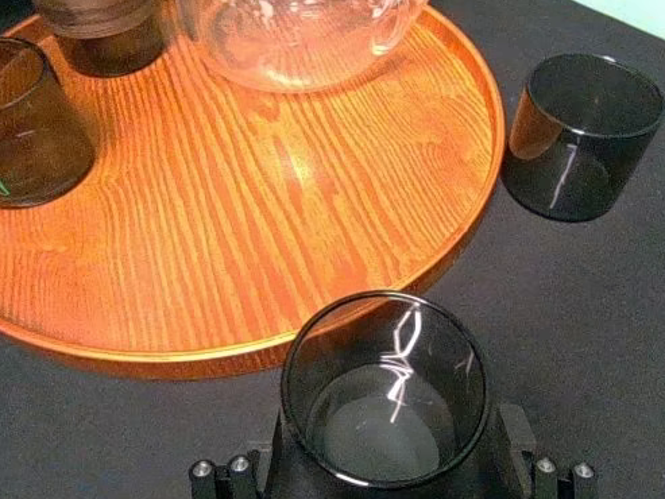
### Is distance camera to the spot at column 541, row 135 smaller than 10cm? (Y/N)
N

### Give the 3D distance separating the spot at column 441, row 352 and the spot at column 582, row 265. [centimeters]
10.7cm

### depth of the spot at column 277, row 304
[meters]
0.246m

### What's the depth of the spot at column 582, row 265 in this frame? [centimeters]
25.4cm

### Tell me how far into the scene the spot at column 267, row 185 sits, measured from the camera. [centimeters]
29.3cm

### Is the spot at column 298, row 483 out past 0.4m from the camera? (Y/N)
N

